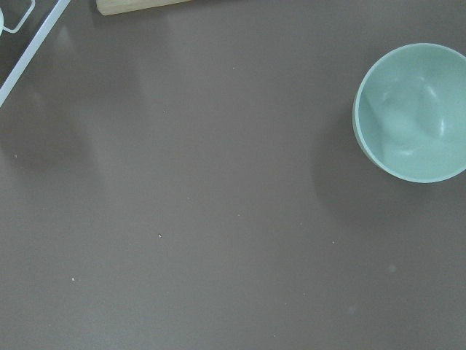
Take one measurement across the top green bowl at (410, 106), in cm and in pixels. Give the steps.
Physical size ~ 13.1 cm
Edge pixels: (409, 45), (409, 180)
Size in pixels = 180 - 45 = 135 px
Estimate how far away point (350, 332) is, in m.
0.376
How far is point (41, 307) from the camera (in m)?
0.375
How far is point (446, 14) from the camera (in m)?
0.381
